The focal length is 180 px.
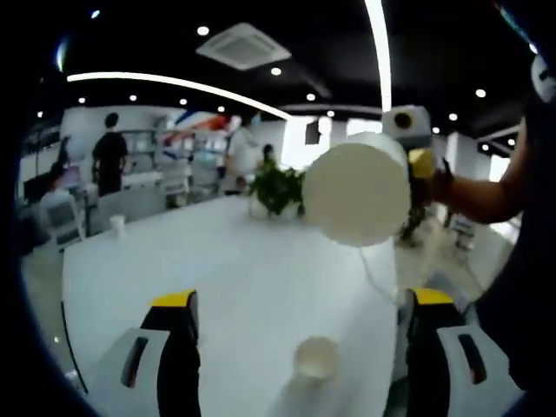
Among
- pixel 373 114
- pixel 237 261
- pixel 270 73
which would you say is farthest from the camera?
pixel 373 114

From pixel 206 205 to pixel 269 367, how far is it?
1.07 metres

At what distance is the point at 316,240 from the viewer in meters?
0.79

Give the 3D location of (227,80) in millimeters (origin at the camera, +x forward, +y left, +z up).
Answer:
(3197, 1569, 3036)

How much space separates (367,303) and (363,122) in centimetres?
554.1

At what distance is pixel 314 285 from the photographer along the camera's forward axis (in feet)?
1.64

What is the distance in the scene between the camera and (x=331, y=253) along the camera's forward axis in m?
0.69

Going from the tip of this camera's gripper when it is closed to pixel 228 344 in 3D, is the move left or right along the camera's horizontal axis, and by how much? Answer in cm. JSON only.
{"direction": "left", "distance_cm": 13.1}

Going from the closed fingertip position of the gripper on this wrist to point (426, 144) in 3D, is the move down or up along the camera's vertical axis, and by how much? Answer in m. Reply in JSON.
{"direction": "up", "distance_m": 0.146}

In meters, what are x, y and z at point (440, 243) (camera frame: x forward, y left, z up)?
(2.504, -2.530, -0.526)

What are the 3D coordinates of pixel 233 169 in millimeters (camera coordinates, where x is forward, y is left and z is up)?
(1500, 539, 377)

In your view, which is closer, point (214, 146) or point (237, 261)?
point (237, 261)

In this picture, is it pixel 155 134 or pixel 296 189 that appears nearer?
pixel 296 189

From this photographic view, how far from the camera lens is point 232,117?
551.2cm

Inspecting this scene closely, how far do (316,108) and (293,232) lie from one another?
4.65 metres

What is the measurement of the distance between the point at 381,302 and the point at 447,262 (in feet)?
8.16

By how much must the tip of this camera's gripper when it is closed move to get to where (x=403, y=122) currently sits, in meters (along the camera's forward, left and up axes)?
(0.082, -0.154, 0.180)

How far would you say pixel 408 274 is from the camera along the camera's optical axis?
172.1 centimetres

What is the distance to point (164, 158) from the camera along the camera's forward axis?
3896 mm

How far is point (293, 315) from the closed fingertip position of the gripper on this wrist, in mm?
318

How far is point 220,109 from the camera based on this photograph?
4944 mm

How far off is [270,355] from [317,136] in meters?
2.19

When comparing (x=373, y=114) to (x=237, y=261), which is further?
(x=373, y=114)

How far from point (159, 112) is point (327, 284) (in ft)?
17.87

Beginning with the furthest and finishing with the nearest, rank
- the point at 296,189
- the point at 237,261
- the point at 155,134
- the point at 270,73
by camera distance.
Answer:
1. the point at 155,134
2. the point at 270,73
3. the point at 296,189
4. the point at 237,261

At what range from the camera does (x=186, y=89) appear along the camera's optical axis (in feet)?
11.67

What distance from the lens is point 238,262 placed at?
1.864 feet
